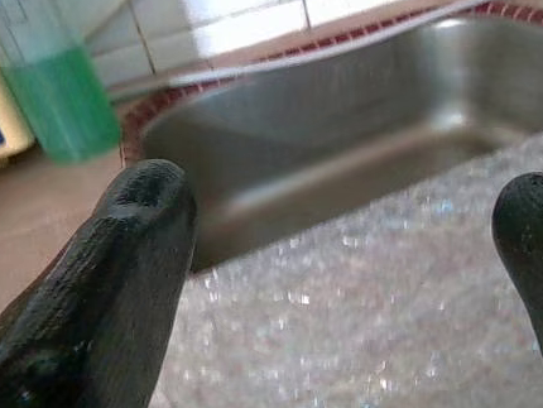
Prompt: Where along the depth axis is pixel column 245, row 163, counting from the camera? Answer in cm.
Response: 54.1

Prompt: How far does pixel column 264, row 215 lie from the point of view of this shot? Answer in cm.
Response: 54.4

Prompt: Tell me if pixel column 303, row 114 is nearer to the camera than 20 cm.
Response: No

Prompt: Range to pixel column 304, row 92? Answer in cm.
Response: 52.8

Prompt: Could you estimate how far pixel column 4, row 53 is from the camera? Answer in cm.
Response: 34.7

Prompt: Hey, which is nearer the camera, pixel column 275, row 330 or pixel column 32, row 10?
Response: pixel column 275, row 330

